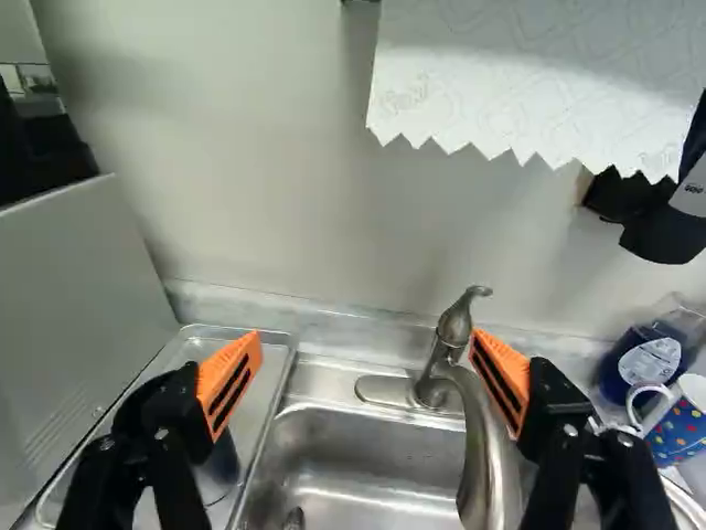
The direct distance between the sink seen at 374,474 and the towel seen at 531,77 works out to 24 in.
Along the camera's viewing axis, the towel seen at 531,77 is 6 in out.
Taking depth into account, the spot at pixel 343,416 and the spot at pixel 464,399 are 10 in apart.
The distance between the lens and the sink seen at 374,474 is 20 in.
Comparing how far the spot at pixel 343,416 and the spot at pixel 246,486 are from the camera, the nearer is the spot at pixel 246,486.
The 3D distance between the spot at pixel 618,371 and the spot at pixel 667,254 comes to 11 in.
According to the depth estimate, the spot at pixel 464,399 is 10 in from the camera.
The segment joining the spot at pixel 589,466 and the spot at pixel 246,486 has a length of 14 in.
